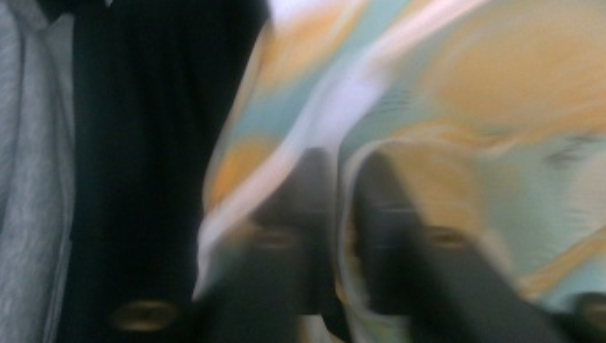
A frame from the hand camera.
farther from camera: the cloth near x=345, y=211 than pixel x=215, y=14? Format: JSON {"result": false}
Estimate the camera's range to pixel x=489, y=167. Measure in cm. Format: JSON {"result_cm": 17.3}
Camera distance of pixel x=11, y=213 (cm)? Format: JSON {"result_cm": 18.4}
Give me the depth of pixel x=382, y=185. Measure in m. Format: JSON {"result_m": 0.093}
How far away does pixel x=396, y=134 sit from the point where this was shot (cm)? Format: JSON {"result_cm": 17.4}
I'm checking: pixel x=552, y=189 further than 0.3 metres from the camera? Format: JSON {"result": false}
